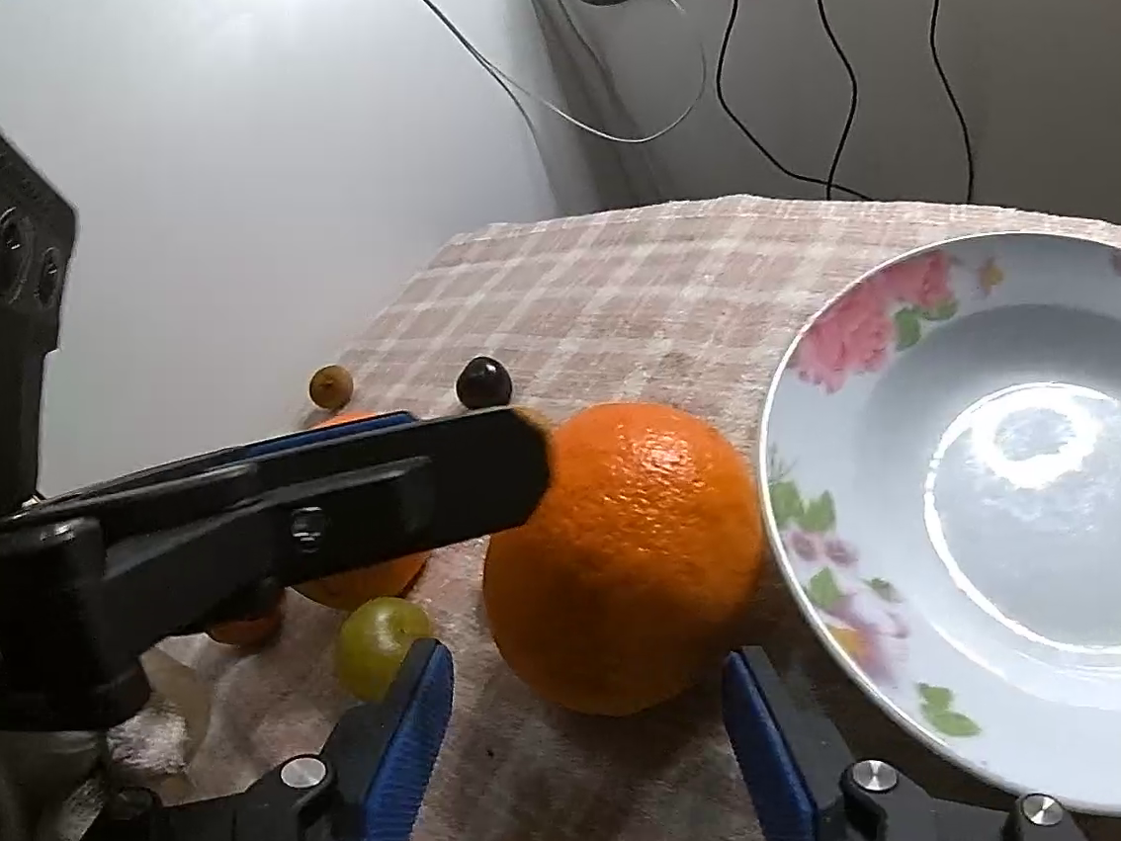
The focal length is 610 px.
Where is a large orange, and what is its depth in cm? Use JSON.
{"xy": [624, 588], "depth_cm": 11.0}
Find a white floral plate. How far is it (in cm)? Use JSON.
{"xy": [1063, 513], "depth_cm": 12.3}
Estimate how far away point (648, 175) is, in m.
0.60
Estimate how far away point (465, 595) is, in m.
0.20
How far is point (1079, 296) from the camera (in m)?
0.14
